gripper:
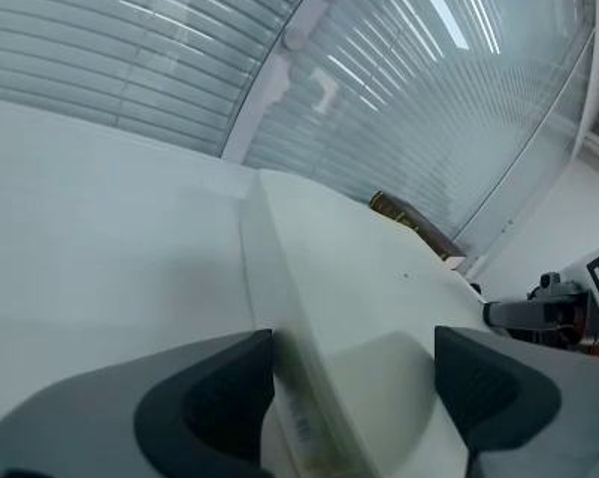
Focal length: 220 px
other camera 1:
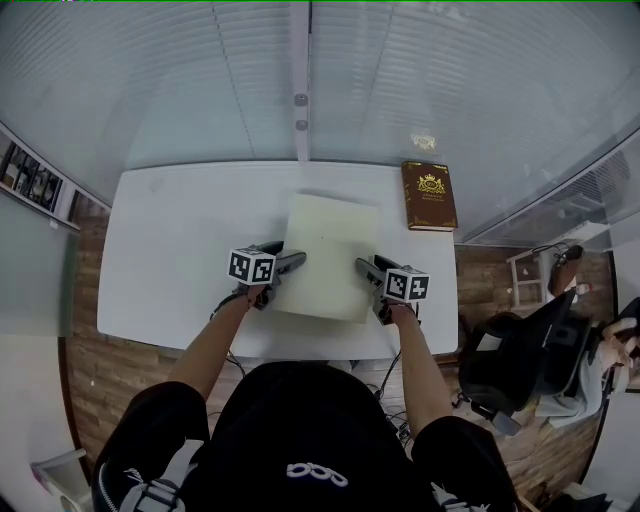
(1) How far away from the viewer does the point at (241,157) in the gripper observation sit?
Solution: Depth: 34.5 cm.
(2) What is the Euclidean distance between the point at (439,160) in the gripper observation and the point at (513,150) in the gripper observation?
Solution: 57.9 cm or so.
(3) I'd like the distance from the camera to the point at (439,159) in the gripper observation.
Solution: I'd estimate 53.6 cm.
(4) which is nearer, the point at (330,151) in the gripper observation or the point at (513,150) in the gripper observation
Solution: I'd say the point at (330,151) in the gripper observation.
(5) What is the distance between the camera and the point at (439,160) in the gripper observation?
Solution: Roughly 54.1 cm from the viewpoint.
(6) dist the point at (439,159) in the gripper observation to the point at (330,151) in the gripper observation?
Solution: About 36.7 cm, straight-line.
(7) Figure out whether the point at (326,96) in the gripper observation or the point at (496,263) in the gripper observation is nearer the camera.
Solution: the point at (326,96) in the gripper observation
